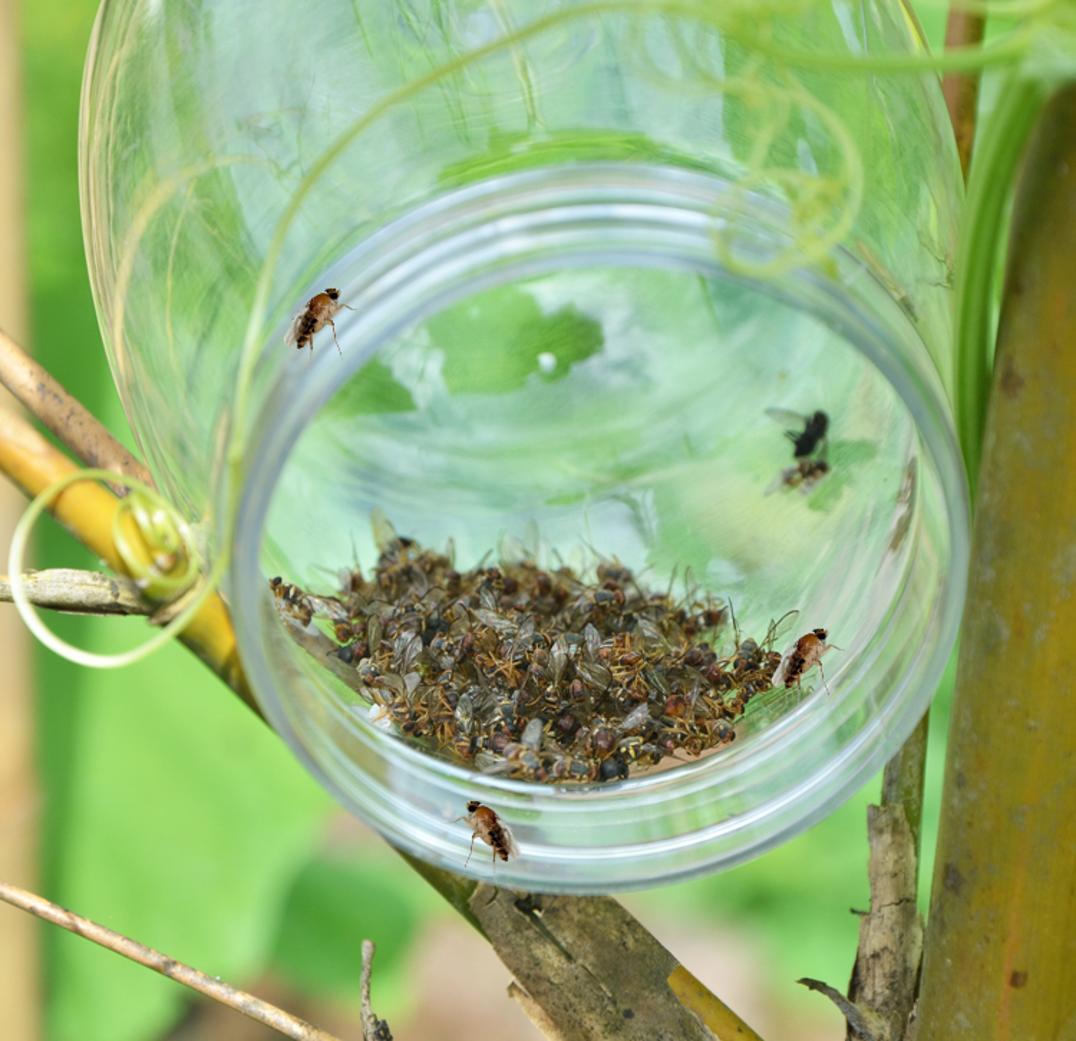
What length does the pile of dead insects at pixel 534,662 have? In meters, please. 0.059 meters.
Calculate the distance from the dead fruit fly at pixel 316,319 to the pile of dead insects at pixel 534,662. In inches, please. 2.1 inches.
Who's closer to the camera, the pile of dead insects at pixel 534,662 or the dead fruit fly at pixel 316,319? The dead fruit fly.
